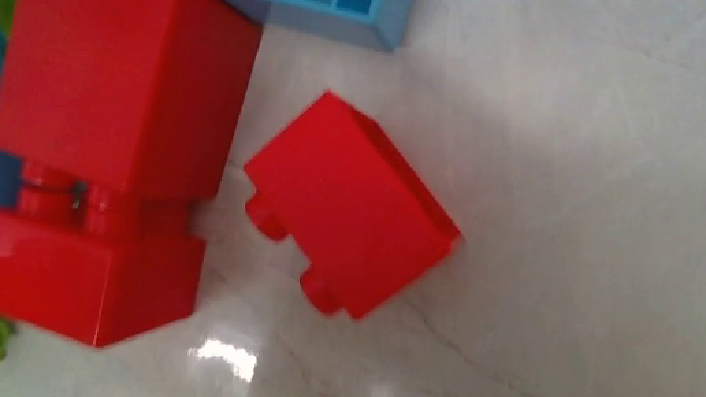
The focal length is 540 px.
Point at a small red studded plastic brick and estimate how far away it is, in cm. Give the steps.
Location: (353, 206)
Endpoints: (282, 132), (403, 289)
Size in the image = sqrt((403 - 282)^2 + (289 - 132)^2) = 198 px
Actual size: about 3.1 cm
Distance from the camera = focal length * actual size / size in the image = 540 * 3.1 / 198 = 8.5 cm
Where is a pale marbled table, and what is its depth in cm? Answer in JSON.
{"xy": [610, 123], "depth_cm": 10.1}
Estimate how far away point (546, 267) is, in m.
0.106
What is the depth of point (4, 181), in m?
0.107
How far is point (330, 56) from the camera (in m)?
0.113
